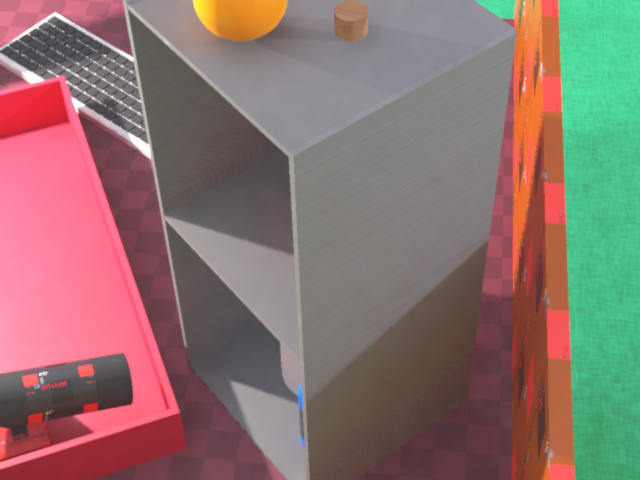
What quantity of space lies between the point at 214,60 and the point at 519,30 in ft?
2.802

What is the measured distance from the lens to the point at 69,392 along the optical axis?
1.277 m

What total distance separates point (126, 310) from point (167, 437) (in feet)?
0.720

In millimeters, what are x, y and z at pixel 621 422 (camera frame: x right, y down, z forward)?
(589, 357, 2295)

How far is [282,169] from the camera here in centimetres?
124.6

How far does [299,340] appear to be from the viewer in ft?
3.470

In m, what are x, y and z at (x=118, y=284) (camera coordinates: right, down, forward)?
(-0.257, 0.057, 1.497)

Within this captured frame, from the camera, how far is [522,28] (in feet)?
5.397

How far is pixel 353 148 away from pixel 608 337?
1637 millimetres

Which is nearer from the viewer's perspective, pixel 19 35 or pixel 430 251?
pixel 430 251

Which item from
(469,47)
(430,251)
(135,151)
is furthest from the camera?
(135,151)

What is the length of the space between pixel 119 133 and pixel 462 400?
0.638m

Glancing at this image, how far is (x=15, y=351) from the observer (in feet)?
4.692

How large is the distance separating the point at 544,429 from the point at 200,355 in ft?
1.681

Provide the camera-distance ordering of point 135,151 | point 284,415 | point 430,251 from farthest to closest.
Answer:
point 135,151, point 284,415, point 430,251

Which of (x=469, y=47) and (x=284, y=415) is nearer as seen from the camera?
(x=469, y=47)

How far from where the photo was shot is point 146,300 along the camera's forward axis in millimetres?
1482

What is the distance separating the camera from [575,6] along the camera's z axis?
10.354ft

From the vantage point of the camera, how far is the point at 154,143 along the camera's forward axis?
1131mm

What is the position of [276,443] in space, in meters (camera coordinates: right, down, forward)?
(-0.049, 0.231, 1.334)

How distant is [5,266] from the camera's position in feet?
4.987

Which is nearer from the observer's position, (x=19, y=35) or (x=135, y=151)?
(x=135, y=151)

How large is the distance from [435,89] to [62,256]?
740 millimetres
